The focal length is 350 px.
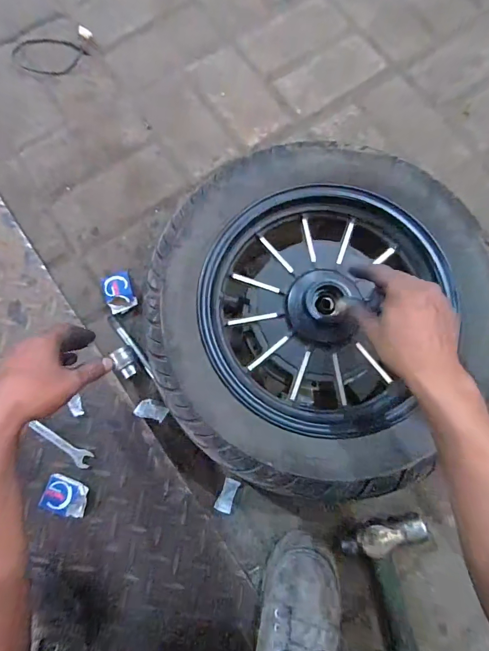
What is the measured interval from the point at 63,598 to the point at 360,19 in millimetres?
1035

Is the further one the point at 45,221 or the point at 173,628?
the point at 45,221

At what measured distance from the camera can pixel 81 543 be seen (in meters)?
0.470

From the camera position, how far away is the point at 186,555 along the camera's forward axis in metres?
0.483

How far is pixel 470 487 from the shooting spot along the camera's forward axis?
28.1 centimetres

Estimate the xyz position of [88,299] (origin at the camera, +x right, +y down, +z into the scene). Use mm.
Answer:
(-238, -39, 539)

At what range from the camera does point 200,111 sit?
602 millimetres

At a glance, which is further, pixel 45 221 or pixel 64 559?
pixel 45 221

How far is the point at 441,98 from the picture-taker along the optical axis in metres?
0.630

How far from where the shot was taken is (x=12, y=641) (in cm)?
25.2

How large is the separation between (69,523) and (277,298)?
412 mm

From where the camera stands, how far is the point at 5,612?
25.5 cm

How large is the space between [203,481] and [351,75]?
28.31 inches

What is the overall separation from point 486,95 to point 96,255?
0.718 meters

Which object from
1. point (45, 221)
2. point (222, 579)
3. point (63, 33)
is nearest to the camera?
point (222, 579)

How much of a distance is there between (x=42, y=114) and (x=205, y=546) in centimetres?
73.7

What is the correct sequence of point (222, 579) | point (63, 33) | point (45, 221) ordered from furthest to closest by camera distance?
point (63, 33)
point (45, 221)
point (222, 579)

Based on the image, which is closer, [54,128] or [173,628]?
[173,628]

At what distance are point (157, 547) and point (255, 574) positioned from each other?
0.138m

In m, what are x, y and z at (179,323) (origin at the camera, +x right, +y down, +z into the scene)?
(-0.078, -0.002, 0.429)

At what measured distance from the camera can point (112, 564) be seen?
46.6cm

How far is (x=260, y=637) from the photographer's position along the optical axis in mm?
437

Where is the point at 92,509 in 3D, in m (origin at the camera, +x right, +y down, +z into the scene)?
(-0.206, 0.251, 0.481)
